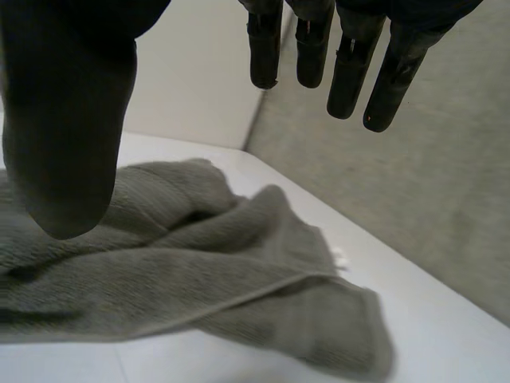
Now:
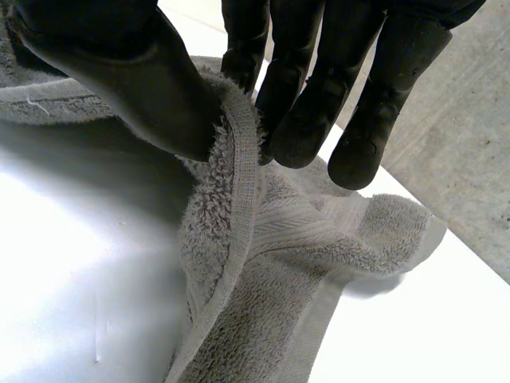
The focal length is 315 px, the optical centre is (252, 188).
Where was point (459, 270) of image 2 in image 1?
out of view
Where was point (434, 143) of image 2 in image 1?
[463, 229]
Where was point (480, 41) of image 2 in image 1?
[478, 120]
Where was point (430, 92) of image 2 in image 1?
[442, 177]
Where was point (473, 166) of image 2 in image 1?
out of view
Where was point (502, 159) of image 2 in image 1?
out of view
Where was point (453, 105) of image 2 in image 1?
[471, 187]
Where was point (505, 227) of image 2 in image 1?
out of view
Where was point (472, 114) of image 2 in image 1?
[496, 194]
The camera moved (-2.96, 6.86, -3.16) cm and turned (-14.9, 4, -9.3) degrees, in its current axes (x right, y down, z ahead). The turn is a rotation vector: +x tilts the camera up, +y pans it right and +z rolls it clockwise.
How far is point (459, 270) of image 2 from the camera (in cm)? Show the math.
Match in image 1: out of view, so can't triangulate
Estimated depth ~ 47.2 cm
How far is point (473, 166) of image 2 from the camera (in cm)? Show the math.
Match in image 1: out of view, so can't triangulate
Estimated depth ~ 55.4 cm
